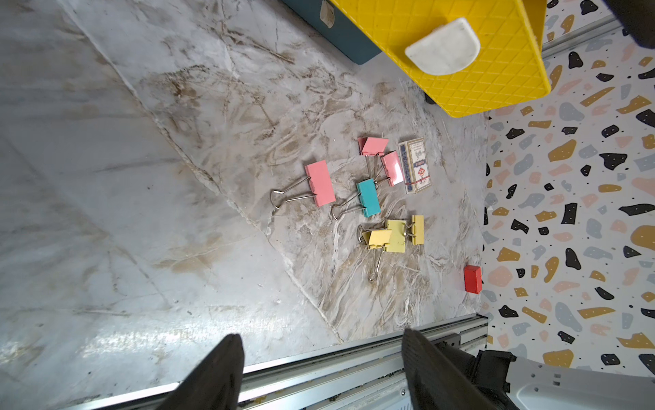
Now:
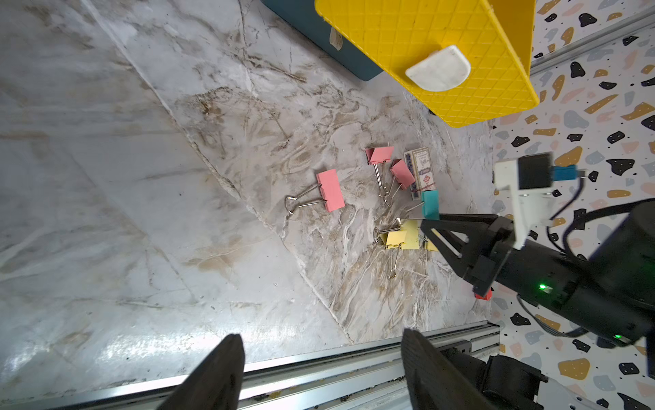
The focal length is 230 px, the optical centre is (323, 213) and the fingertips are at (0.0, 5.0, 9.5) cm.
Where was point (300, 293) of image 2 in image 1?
[287, 293]
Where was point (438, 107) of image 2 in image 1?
[439, 94]
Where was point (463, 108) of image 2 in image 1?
[466, 96]
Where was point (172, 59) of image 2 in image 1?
[135, 29]
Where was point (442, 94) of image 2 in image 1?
[445, 78]
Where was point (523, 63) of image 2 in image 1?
[538, 44]
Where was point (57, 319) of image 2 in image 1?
[2, 334]
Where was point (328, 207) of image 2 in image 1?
[318, 202]
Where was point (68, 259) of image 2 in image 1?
[11, 264]
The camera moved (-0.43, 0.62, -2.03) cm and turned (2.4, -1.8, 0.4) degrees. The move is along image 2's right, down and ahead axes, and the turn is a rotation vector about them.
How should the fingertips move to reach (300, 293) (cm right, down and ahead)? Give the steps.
Same point in image 1: (287, 293)
Lens distortion: small
Without the rotation = (287, 293) rotated by (-2.4, 1.8, -0.4) degrees = (294, 304)
Parallax in y = 304 - 293 = 11 px
Pixels from centre = 304 - 213 = 91 px
Depth = (focal length · move down - pixels from centre · move ahead) / parallax = (230 · 0.62 - 91 · (-2.03)) / 11 = (142.6 - (-184.73)) / 11 = 327.33 / 11 = 29.8 cm
Right of the camera ≈ -3.0 cm
Down from the camera ≈ 9.6 cm
From the fingertips = (right, down, depth) - fingertips = (-3.0, 9.6, 29.8) - (0.0, 5.0, 9.5) = (-3.0, 4.6, 20.3) cm
Between the fingers? no
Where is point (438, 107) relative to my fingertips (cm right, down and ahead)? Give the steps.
Same point in image 1: (439, 94)
Lens distortion: small
Without the rotation = (439, 94) rotated by (-2.4, 1.8, -0.4) degrees = (445, 103)
Parallax in x = 445 - 438 = 7 px, too small to triangulate
Depth ≈ 20.7 cm
Right of the camera ≈ 10.4 cm
Down from the camera ≈ -8.9 cm
From the fingertips = (right, down, depth) - fingertips = (10.4, -8.9, 20.7) - (0.0, 5.0, 9.5) = (10.4, -13.9, 11.2) cm
Between the fingers? no
